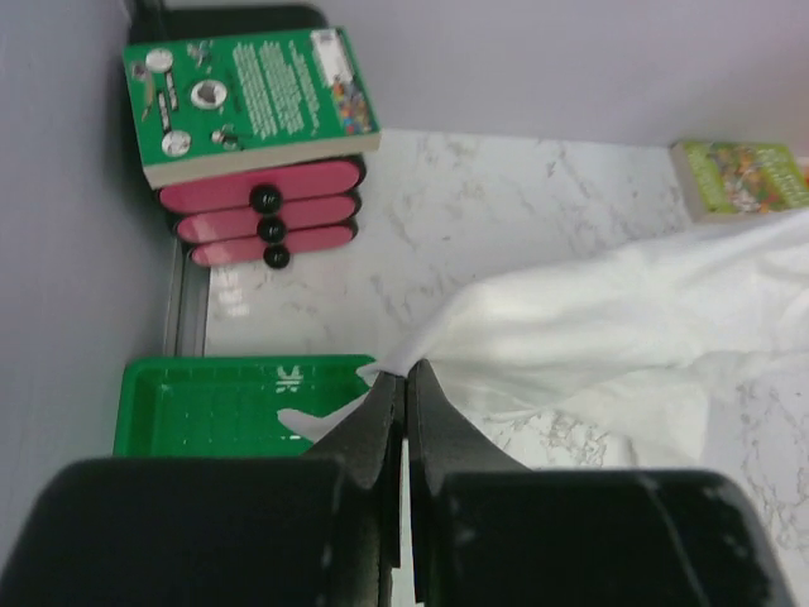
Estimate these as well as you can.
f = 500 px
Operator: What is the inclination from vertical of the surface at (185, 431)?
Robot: About 90 deg.
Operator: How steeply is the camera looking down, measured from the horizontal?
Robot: About 68 deg.
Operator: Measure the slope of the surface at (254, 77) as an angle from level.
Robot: About 1 deg.
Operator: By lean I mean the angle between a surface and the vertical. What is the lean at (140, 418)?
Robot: About 4 deg.
